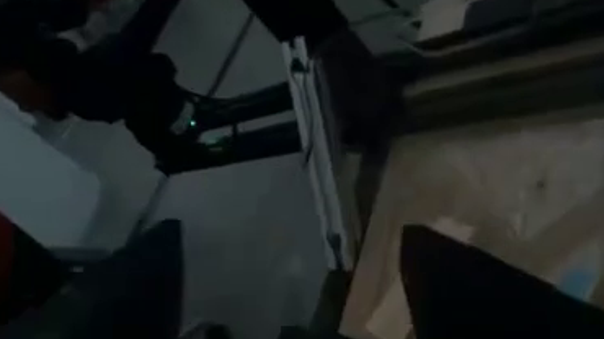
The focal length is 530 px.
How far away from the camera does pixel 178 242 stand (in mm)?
95

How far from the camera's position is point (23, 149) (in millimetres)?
2253

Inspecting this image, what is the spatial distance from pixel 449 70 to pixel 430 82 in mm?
15

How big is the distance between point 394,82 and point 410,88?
1.4 cm

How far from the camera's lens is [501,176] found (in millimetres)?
318

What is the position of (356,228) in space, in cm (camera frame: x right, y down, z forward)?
(3.4, 3.8, 34.5)

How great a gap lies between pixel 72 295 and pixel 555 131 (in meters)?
0.304

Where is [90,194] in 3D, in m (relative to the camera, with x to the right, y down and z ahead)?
(-1.009, 0.121, 2.436)

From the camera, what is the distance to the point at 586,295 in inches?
10.16

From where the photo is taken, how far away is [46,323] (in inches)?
2.42

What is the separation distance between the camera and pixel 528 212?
29.6 centimetres

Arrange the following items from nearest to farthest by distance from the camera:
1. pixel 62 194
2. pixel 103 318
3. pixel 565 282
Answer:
pixel 103 318 < pixel 565 282 < pixel 62 194

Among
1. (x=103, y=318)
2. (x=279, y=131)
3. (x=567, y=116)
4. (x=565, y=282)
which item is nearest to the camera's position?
(x=103, y=318)

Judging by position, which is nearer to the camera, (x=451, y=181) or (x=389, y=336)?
(x=389, y=336)

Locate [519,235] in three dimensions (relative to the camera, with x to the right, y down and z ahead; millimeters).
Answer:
(112, 34, 290)

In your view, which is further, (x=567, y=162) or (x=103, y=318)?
(x=567, y=162)

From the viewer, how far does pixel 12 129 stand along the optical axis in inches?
88.26

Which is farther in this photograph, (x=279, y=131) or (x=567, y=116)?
(x=279, y=131)

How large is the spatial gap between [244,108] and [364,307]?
24.4cm

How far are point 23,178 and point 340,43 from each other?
7.422ft

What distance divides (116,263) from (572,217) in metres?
0.259

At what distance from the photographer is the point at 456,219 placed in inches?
12.45

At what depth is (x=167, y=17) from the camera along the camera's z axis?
0.536m
